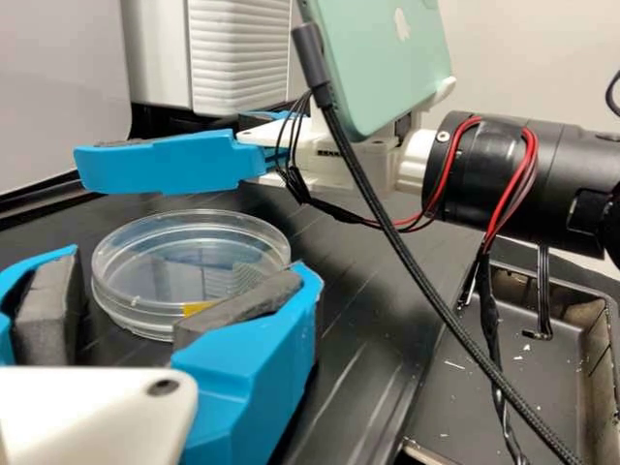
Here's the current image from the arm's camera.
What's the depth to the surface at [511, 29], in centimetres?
69.3 cm

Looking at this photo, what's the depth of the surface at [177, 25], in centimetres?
47.4 cm

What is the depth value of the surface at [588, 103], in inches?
26.4 in

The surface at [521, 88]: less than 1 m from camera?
yes

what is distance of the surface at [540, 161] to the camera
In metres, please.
0.200 m

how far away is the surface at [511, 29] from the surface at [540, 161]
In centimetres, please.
61.0 cm

